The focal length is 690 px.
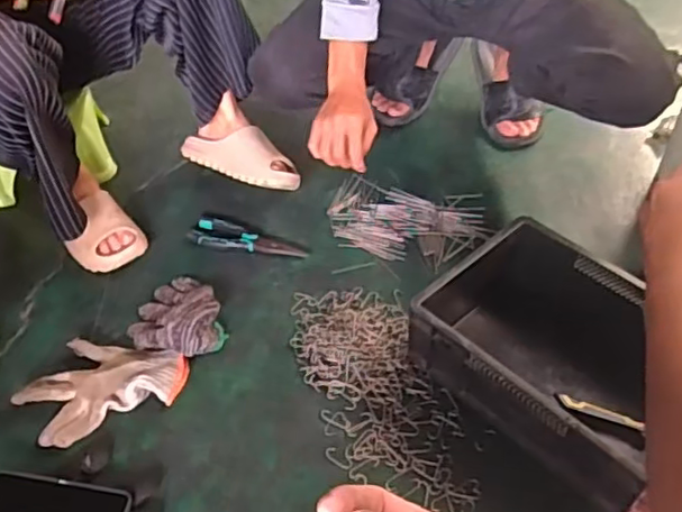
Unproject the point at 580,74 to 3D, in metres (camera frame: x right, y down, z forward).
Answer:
(0.328, -0.249, 0.972)

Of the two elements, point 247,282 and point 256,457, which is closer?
point 256,457

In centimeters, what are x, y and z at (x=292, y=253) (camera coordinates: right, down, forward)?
(-7.8, -0.4, 110.1)

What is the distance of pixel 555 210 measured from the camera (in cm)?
118.4

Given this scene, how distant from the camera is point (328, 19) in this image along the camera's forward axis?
103.2 cm

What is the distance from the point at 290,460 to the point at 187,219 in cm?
48.3

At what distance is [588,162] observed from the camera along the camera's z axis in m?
1.27

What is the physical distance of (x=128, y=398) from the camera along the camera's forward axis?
902mm

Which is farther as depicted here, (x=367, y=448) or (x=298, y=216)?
(x=298, y=216)

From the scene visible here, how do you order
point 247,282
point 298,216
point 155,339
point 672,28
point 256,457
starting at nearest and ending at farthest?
point 256,457, point 155,339, point 247,282, point 298,216, point 672,28

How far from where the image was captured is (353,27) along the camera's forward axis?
3.353 feet

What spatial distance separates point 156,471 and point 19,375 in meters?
0.26

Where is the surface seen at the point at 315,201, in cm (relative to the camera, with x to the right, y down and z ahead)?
(-4.6, -9.4, 119.8)

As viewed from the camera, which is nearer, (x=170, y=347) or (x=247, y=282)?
(x=170, y=347)

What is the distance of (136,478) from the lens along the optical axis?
0.83m

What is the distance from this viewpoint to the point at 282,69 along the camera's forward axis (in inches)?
40.86

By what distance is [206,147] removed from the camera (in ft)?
3.93

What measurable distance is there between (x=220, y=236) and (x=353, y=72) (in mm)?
334

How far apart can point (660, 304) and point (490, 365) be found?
305mm

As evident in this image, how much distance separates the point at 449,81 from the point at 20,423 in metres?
1.08

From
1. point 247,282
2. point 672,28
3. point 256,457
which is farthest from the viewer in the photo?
point 672,28

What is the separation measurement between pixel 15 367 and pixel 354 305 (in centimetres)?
49.2

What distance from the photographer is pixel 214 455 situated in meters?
0.86
